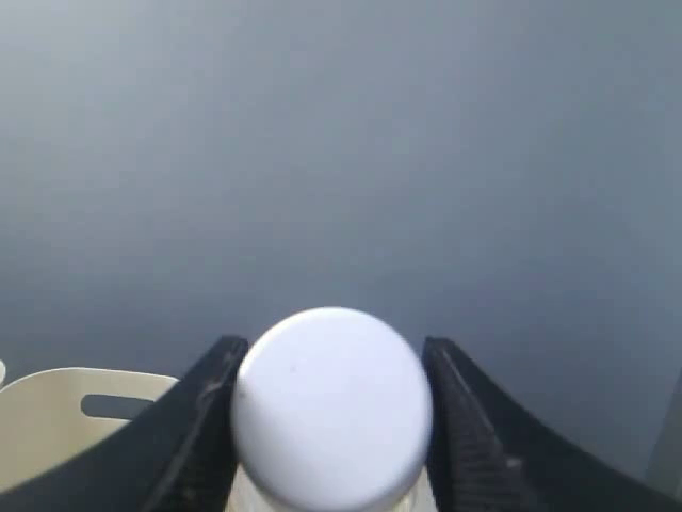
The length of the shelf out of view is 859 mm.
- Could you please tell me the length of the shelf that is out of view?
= The shelf that is out of view is 859 mm long.
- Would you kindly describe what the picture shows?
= A rounded white object sits between two dark gripper fingers, with a cream-coloured container that has a slot-shaped handle hole on the left and a plain grey-blue surface behind.
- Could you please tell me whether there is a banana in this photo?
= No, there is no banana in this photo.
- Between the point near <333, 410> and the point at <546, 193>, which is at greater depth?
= point at <546, 193>
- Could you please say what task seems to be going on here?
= Gripping a rounded white object
